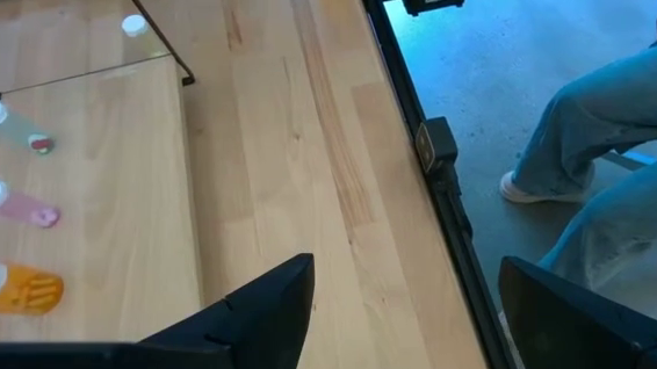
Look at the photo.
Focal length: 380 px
If the gripper must avoid moving toward the pink bottle at (20, 207), should it shift right or left in the camera image? -> right
With y growing downward, would a filter keeping objects whose y is greater than the y of the pink bottle at (20, 207) keep the small bottle at (30, 288)? -> yes
